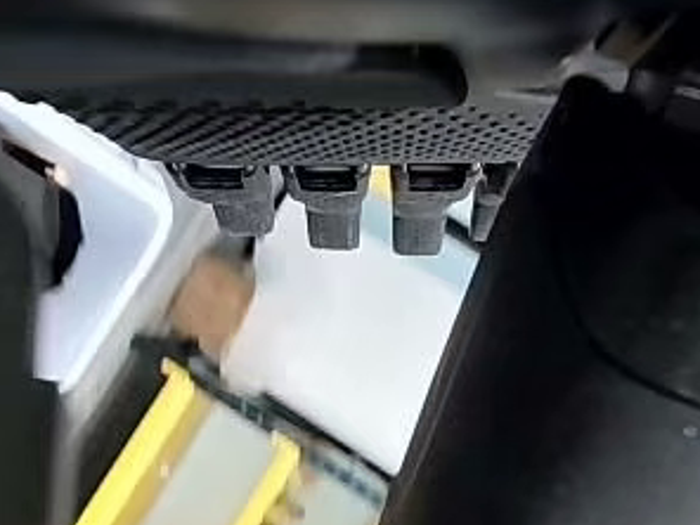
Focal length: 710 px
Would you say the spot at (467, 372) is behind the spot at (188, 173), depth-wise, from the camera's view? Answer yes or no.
No
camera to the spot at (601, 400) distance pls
6.3 cm
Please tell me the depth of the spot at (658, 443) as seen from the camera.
6.4 cm
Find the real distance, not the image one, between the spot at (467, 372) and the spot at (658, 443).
2.0 cm
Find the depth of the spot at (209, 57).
6.5 cm
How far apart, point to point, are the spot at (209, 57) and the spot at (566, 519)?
5.5 cm
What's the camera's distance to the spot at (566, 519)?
6.9 cm
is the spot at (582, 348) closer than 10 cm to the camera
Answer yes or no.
Yes
